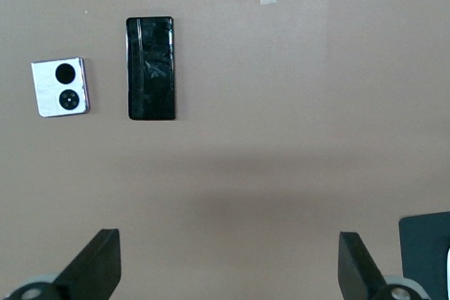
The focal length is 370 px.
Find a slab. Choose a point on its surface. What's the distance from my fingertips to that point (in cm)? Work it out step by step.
Where the fingertips would meet: pixel (230, 239), depth: about 16.4 cm
Slab: pixel (152, 67), depth: about 56.7 cm
Forward = object depth - fingertip depth = 56.7 - 16.4 = 40.3 cm
Right of the fingertips: about -14.4 cm
Down from the fingertips: about -11.0 cm
Straight-line distance = sqrt(forward^2 + right^2 + down^2) = sqrt(40.3^2 + (-14.4)^2 + (-11.0)^2) = 44.2 cm
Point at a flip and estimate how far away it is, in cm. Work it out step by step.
Pixel: (61, 86)
Edge pixels: (57, 59), (63, 115)
Size in pixels = sqrt((63 - 57)^2 + (115 - 59)^2) = 56 px
Actual size: about 8.5 cm
Distance from the camera = focal length * actual size / size in pixels = 370 * 8.5 / 56 = 56.2 cm
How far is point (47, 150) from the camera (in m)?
0.586
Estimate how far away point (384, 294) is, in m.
0.105
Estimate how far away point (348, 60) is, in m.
0.567
